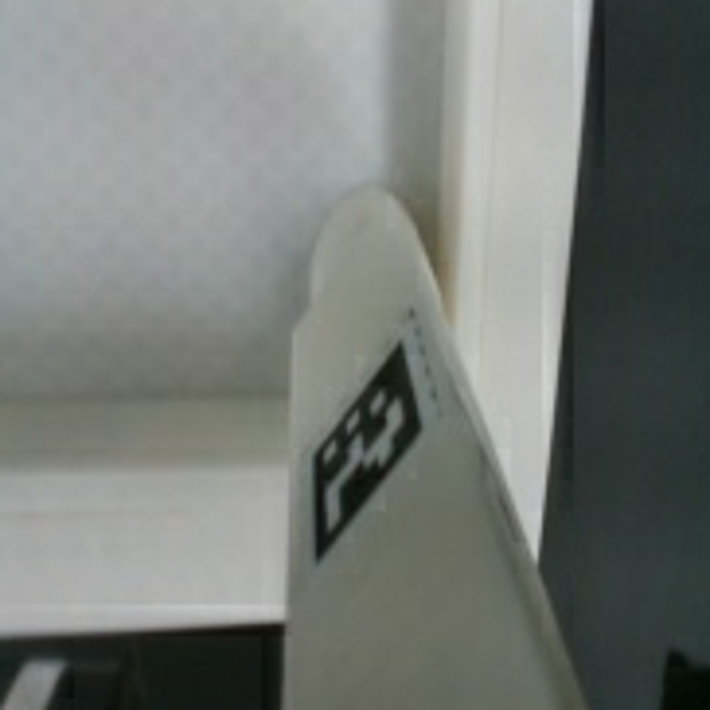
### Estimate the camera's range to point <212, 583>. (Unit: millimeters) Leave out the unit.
163

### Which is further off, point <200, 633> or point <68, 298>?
point <200, 633>

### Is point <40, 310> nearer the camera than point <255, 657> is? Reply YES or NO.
YES.

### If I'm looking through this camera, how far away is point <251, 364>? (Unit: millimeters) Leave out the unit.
179

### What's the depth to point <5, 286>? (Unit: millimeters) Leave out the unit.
168

